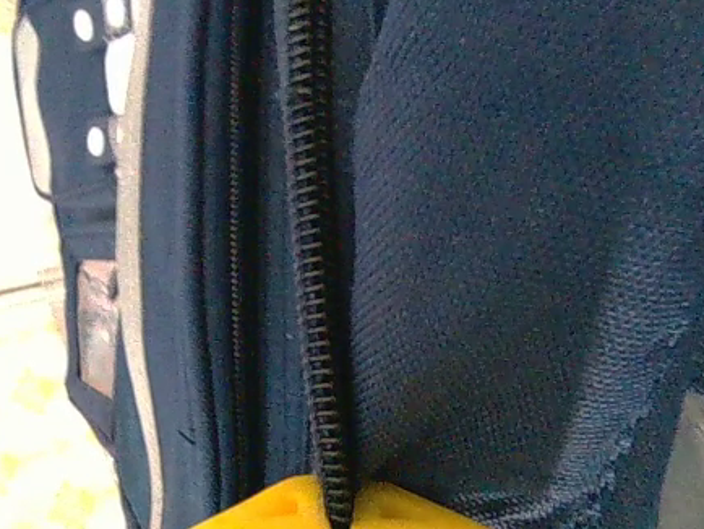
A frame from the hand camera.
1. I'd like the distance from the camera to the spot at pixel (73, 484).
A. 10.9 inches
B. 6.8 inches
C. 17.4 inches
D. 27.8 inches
D.
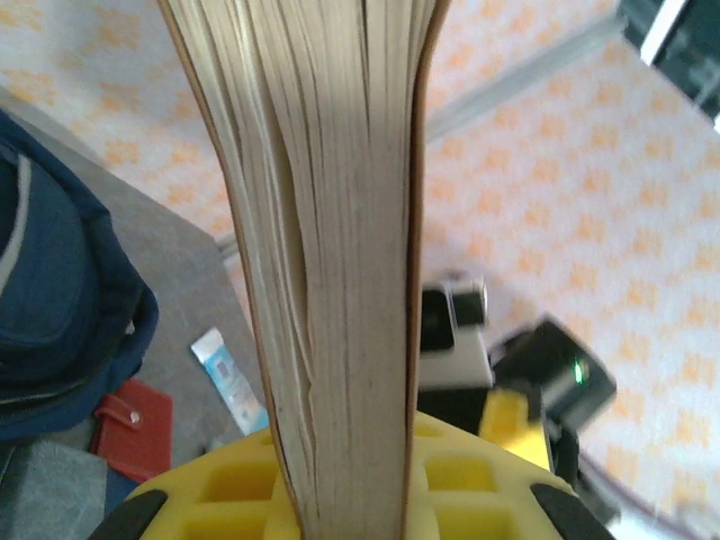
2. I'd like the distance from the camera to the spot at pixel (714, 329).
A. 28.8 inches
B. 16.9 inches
A.
